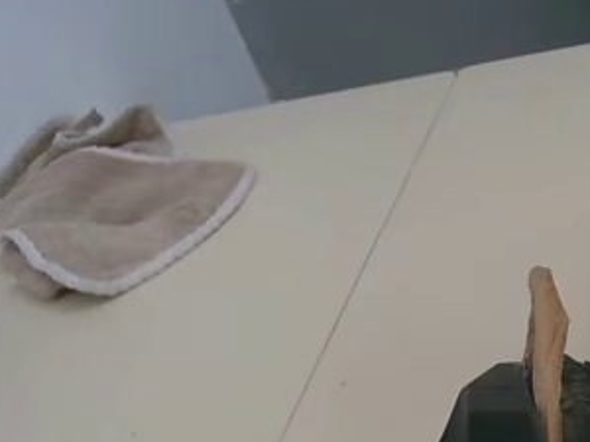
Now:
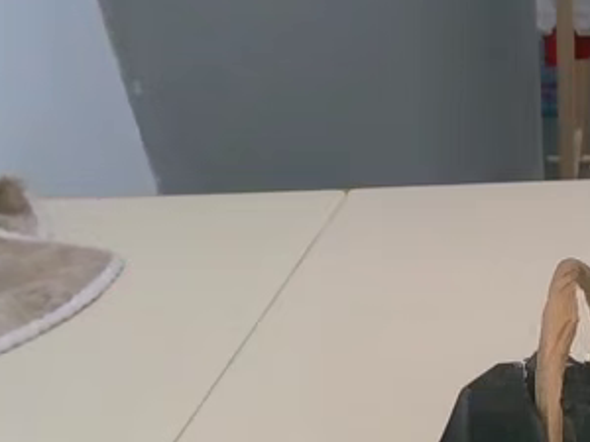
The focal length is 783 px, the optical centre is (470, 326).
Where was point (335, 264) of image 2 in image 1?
[453, 146]
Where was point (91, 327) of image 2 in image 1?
[238, 234]
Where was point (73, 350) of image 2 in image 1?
[227, 257]
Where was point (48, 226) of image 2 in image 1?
[182, 147]
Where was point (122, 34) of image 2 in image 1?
out of view
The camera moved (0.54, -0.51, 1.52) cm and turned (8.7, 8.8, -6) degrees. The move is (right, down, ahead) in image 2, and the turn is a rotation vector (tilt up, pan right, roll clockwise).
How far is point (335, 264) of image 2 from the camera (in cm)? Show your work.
Same point in image 1: (453, 146)
Lens distortion: small
With the camera's turn undone = (453, 146) rotated by (-8.7, -8.8, 6) degrees = (346, 259)
Shift in x = 346 - 335 = 11 px
Pixels from centre = 346 - 470 = -124 px
Depth = (focal length × move right - pixels from centre × move ahead) / shift = (783 × 0.54 - (-124) × 1.52) / 11 = (422.82 - (-188.48)) / 11 = 611.3 / 11 = 55.6 cm
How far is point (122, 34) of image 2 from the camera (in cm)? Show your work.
Same point in image 1: out of view, so can't triangulate
Depth ≈ 90.3 cm
